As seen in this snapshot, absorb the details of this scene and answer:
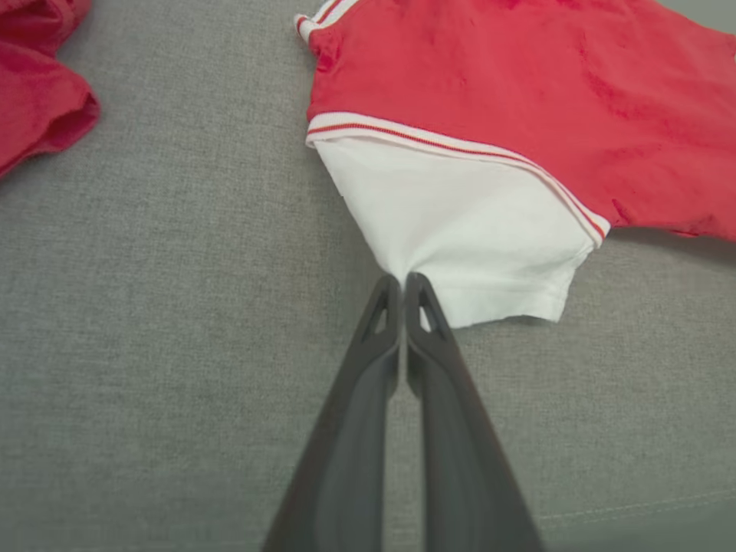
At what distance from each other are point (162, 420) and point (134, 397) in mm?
14

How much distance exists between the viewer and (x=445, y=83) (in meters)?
0.21

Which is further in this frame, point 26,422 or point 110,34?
point 110,34

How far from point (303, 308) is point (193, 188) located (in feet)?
0.25

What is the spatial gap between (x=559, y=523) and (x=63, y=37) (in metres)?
0.34

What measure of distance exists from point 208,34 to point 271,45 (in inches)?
1.32

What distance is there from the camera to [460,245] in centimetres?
15.0

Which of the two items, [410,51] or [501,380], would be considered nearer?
[501,380]

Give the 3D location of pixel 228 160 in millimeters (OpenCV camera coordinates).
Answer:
(-67, -56, 181)

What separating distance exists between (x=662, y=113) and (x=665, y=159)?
44 mm

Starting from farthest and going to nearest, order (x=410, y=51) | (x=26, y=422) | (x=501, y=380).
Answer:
(x=410, y=51) → (x=501, y=380) → (x=26, y=422)

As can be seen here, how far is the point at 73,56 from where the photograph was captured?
0.18 m

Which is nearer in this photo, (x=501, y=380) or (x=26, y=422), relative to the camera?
(x=26, y=422)

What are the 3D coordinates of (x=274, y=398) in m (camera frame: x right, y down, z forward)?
(-0.039, 0.051, 0.161)

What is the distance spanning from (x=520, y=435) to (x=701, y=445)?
0.12m

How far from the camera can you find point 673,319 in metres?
0.21

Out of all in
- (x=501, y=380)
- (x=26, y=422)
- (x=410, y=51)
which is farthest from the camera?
(x=410, y=51)

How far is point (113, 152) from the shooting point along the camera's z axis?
17.1 cm

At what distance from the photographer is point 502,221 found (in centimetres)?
16.2

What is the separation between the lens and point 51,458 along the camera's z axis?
14.2 centimetres

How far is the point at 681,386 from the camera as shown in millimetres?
202

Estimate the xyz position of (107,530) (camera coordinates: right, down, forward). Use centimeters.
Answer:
(-9.8, 9.6, 14.3)

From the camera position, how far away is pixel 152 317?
157 mm
